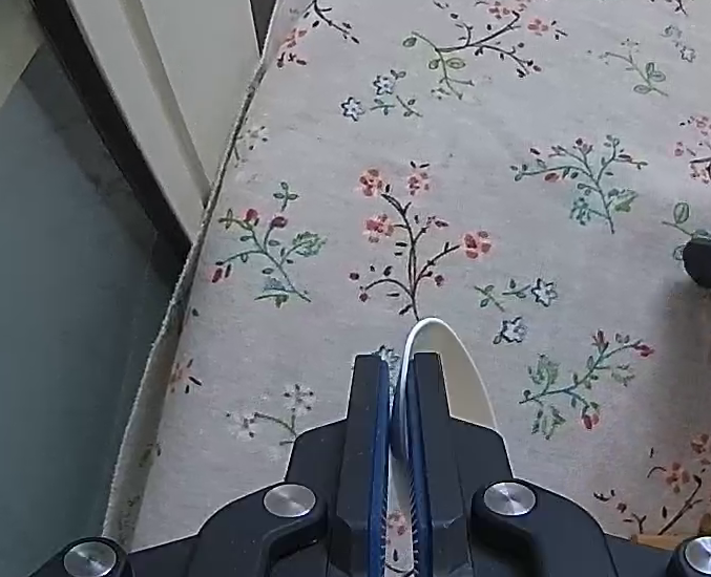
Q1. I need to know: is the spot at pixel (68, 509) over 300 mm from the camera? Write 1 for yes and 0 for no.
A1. 0

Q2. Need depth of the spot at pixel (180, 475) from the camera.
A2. The spot at pixel (180, 475) lies at roughly 204 mm from the camera.

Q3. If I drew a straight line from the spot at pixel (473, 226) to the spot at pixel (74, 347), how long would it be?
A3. The 3D distance between the spot at pixel (473, 226) and the spot at pixel (74, 347) comes to 151 mm.

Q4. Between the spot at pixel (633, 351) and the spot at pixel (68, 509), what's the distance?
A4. The distance from the spot at pixel (633, 351) to the spot at pixel (68, 509) is 219 mm.

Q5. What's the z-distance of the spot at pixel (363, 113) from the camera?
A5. The camera sees the spot at pixel (363, 113) at a depth of 248 mm.

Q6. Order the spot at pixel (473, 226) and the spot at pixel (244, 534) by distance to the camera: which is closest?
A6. Out of the spot at pixel (473, 226) and the spot at pixel (244, 534), closest to the camera is the spot at pixel (244, 534).

